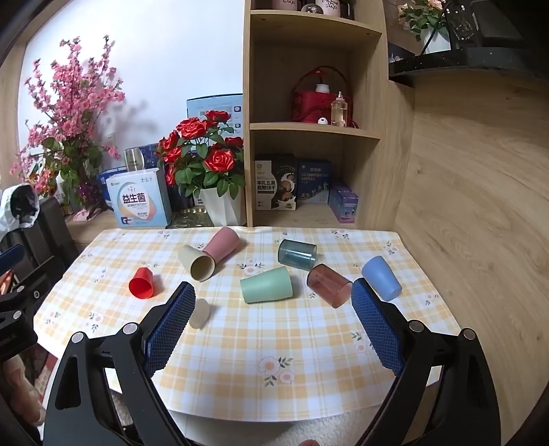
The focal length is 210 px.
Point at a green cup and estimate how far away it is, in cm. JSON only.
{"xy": [269, 285], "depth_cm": 43.1}
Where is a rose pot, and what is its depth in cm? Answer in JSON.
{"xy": [225, 211], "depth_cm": 69.3}
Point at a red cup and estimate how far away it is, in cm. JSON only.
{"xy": [141, 287], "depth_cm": 45.3}
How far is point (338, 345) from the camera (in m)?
0.352
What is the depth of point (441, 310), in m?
0.383
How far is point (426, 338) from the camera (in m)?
0.058
